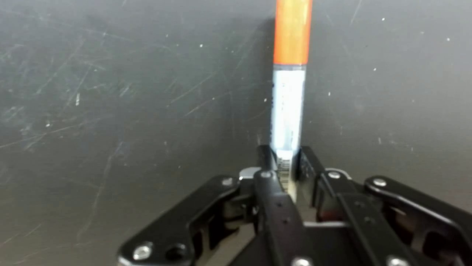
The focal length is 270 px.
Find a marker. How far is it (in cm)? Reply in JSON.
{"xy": [284, 95], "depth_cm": 14.9}
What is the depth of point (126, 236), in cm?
22.5
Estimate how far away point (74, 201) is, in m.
0.210
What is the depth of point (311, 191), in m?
0.144
